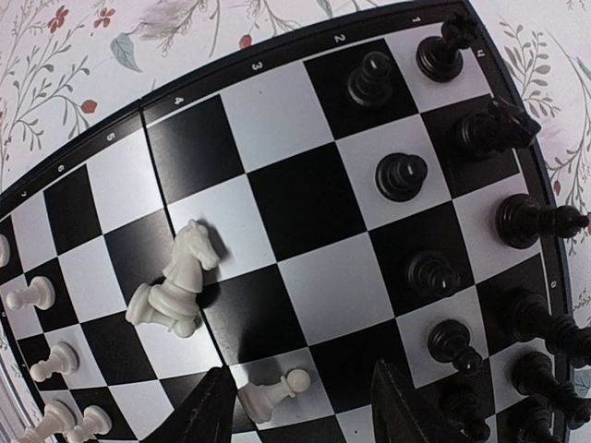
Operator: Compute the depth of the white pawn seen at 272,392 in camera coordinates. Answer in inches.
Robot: 3.9 inches
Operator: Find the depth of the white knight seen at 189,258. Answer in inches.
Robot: 3.8 inches
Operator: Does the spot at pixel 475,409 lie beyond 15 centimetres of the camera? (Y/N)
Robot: N
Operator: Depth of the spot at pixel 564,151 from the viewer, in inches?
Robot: 4.3 inches
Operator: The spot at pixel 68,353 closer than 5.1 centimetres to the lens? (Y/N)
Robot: N
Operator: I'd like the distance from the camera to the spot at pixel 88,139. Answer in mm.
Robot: 110 millimetres
